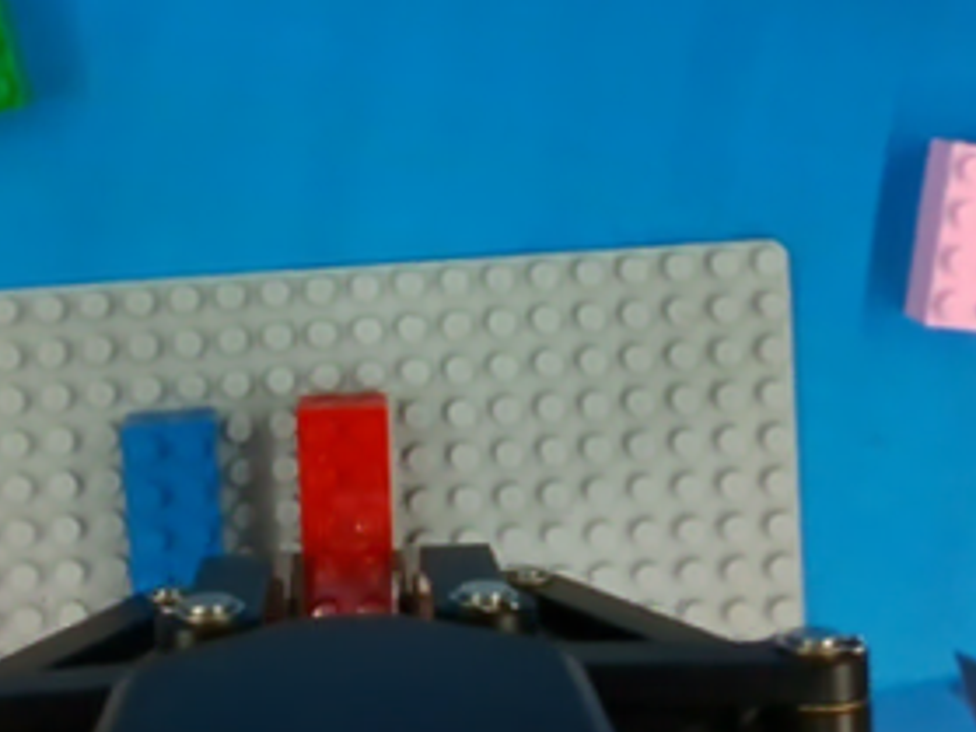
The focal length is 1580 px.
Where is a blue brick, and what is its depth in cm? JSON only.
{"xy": [166, 439], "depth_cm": 27.0}
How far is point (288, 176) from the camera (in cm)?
28.1
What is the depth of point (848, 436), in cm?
28.8
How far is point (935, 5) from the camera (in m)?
0.281
